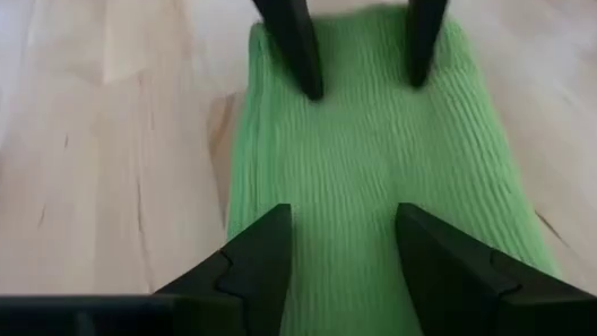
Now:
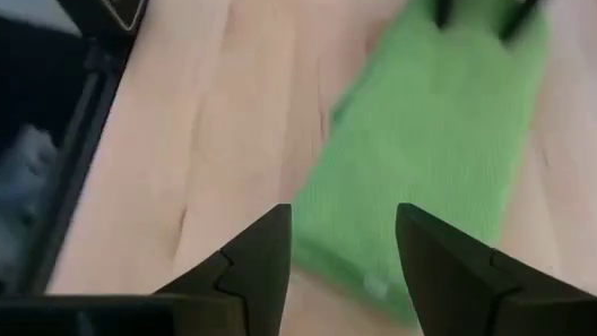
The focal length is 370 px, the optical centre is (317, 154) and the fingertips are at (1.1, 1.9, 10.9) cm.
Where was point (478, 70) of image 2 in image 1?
[396, 130]
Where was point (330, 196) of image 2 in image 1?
out of view
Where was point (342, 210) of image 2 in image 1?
out of view
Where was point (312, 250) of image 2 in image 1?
out of view
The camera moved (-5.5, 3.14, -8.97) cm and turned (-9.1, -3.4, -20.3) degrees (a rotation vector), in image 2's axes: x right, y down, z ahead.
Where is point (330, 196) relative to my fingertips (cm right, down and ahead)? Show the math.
In image 1: out of view, so can't triangulate
Depth ≈ 16.5 cm
Right of the camera = (x - centre x) * depth / focal length = (330 - 317) * 16.5 / 370 = 0.6 cm
Down from the camera = (y - centre y) * depth / focal length = (196 - 154) * 16.5 / 370 = 1.9 cm
Offset = (right, down, depth) - fingertips = (0.6, 1.9, 16.5) - (1.1, 1.9, 10.9) = (-0.5, 0.0, 5.6) cm
Between the fingers? no
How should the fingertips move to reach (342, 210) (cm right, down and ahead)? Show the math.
In image 1: out of view, so can't triangulate
Depth ≈ 16.2 cm
Right of the camera = (x - centre x) * depth / focal length = (342 - 317) * 16.2 / 370 = 1.1 cm
Down from the camera = (y - centre y) * depth / focal length = (210 - 154) * 16.2 / 370 = 2.5 cm
Offset = (right, down, depth) - fingertips = (1.1, 2.5, 16.2) - (1.1, 1.9, 10.9) = (0.0, 0.6, 5.3) cm
Between the fingers? no
